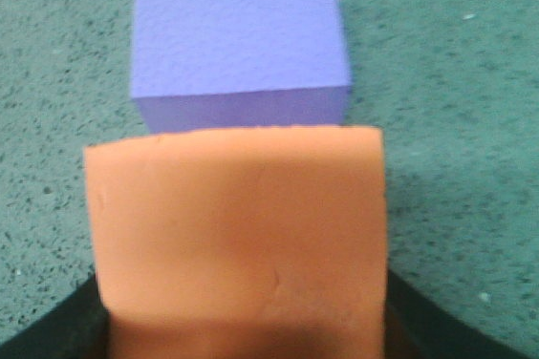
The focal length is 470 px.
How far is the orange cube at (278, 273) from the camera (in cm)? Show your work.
Actual size ~ 5.3 cm
Edge pixels: (96, 277), (387, 272)
Size in pixels = sqrt((387 - 96)**2 + (277 - 272)**2) = 291 px
Depth = focal length * actual size / size in pixels = 470 * 5.3 / 291 = 8.6 cm
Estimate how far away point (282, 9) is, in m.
0.137
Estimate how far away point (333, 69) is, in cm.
12.7
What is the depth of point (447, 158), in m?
0.179
